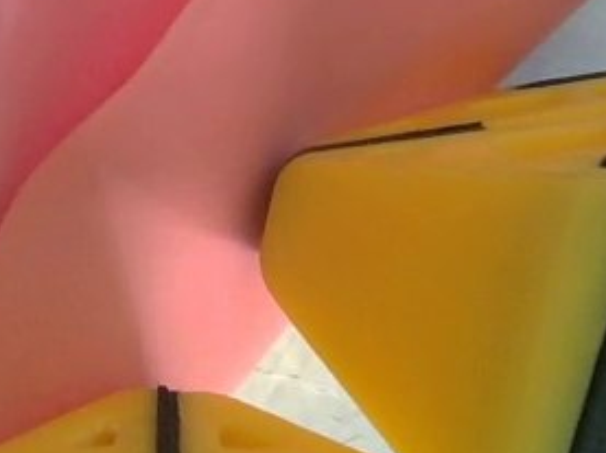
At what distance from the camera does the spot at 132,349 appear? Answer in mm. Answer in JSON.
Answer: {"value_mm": 92}
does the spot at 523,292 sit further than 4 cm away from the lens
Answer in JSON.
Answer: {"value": true}
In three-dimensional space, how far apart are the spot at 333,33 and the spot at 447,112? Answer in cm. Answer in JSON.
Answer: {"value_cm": 2}
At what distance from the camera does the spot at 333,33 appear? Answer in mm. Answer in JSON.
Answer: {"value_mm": 92}
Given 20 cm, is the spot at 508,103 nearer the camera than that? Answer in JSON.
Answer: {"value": true}
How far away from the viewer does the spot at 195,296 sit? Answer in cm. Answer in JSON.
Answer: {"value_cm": 10}
